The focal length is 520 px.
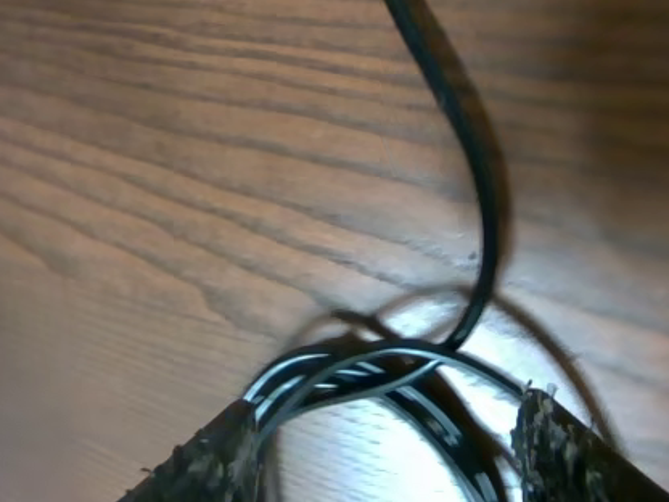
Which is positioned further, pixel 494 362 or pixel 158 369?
pixel 158 369

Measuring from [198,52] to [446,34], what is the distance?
7.9cm

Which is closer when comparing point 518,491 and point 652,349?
point 652,349

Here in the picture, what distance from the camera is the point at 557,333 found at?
136 millimetres

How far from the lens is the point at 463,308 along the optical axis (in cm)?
14.6

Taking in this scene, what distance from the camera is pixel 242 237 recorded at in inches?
6.87

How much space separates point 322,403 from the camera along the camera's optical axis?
0.17 meters

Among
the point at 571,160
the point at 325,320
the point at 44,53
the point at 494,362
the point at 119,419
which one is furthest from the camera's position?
the point at 119,419

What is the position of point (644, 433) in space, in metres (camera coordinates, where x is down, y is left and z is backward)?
(0.048, -0.082, -0.131)

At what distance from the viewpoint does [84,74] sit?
0.19 meters

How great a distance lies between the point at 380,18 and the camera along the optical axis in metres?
0.14

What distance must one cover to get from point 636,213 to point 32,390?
0.842 feet

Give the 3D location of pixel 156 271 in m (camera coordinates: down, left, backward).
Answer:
(0.007, 0.064, -0.195)

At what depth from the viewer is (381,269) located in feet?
0.51

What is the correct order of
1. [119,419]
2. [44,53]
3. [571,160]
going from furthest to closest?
[119,419]
[44,53]
[571,160]

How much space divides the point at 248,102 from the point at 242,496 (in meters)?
0.12

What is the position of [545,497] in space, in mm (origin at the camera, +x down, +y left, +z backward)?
(36, -31, -74)

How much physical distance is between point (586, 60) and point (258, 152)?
0.10 meters

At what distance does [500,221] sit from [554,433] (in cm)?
7.2

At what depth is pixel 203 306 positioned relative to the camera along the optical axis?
0.621 ft

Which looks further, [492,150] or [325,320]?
[325,320]

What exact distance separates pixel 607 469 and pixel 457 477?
0.10 metres

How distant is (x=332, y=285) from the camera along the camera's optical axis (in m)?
0.16
